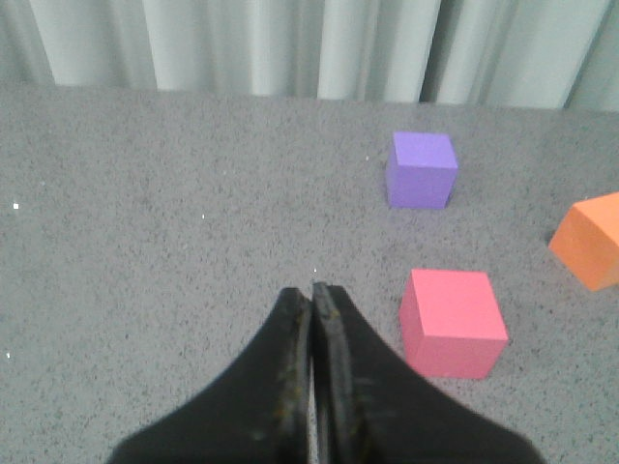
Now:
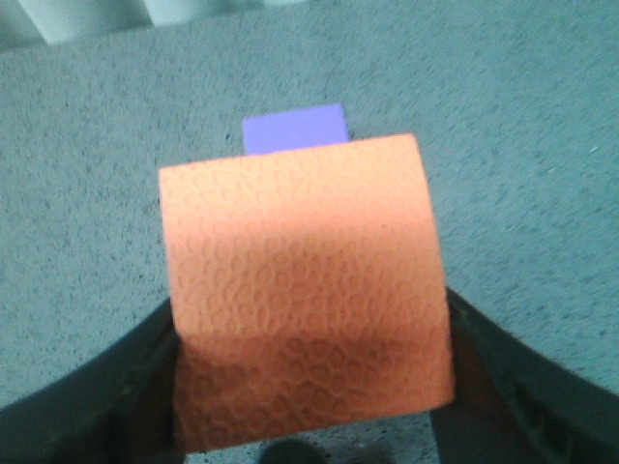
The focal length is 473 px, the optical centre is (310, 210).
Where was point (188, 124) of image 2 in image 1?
[341, 144]
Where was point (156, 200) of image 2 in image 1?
[322, 175]
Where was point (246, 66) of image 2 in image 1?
[376, 124]
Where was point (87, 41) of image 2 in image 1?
[279, 97]
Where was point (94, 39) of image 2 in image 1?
[283, 97]
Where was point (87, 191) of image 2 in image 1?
[281, 164]
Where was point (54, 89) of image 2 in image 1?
[259, 116]
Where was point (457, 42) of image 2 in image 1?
[505, 135]
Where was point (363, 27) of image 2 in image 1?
[448, 119]
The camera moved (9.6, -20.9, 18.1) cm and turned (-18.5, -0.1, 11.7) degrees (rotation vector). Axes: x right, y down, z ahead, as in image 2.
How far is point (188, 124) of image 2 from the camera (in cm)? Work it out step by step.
In image 1: (341, 144)
Lens distortion: small
With the camera's turn undone = (341, 144) rotated by (18.5, 0.1, -11.7) degrees = (313, -30)
Parallax in y = -30 - 124 = -154 px
Pixels from centre = -30 - 210 = -240 px
Depth = (focal length * move down - pixels from centre * move ahead) / parallax = (473 * (-20.9) - (-240) * 18.1) / (-154) = (-9885.7 - (-4344)) / (-154) = -5541.7 / (-154) = 36.0 cm
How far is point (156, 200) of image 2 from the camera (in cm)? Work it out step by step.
In image 1: (322, 175)
Lens distortion: small
With the camera's turn undone = (322, 175) rotated by (18.5, 0.1, -11.7) degrees = (299, 11)
Parallax in y = 11 - 200 = -189 px
Pixels from centre = 11 - 210 = -199 px
Depth = (focal length * move down - pixels from centre * move ahead) / parallax = (473 * (-20.9) - (-199) * 18.1) / (-189) = (-9885.7 - (-3601.9)) / (-189) = -6283.8 / (-189) = 33.2 cm
